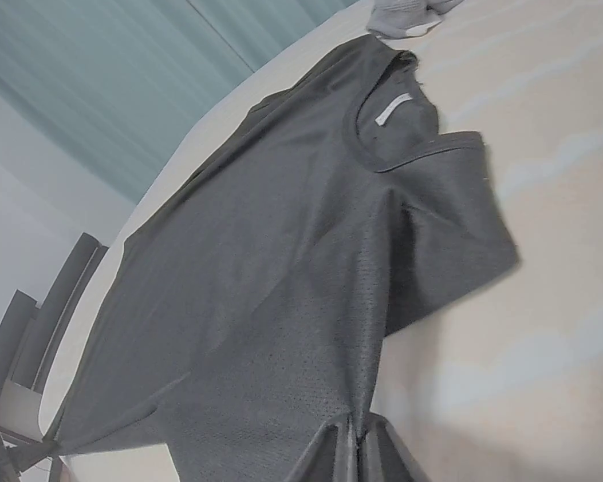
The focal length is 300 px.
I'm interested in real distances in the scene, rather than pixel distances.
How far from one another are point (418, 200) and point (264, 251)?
0.116 m

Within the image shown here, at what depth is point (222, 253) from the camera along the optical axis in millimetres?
253

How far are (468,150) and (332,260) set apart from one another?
84 mm

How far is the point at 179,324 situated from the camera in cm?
23.6

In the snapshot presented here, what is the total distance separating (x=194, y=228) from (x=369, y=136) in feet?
0.741

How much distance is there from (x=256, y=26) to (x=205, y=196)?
1427mm

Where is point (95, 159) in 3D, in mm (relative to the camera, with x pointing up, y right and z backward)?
(669, -1679, -2180)

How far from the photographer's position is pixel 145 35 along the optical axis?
56.53 inches

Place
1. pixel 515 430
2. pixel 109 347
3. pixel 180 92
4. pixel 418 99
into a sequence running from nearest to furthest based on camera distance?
pixel 515 430, pixel 418 99, pixel 109 347, pixel 180 92

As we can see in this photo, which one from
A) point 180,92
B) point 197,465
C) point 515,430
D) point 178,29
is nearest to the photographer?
point 515,430

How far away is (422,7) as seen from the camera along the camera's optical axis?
274mm

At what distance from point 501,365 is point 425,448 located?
0.122 feet

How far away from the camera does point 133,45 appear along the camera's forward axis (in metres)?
1.481

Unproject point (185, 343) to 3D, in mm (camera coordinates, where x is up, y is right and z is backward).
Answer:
(-75, -88, -211)

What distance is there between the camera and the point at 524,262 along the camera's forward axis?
8.9cm

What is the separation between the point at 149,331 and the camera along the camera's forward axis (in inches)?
10.73

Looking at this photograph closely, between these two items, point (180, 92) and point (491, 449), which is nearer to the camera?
point (491, 449)

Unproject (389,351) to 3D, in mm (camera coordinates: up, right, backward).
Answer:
(-43, 33, -106)

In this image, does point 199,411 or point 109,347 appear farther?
point 109,347

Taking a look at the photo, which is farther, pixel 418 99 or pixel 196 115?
pixel 196 115

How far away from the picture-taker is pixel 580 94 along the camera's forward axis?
0.107 m

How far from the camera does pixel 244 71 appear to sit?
1.548 m

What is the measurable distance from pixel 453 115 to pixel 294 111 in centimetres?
21.8
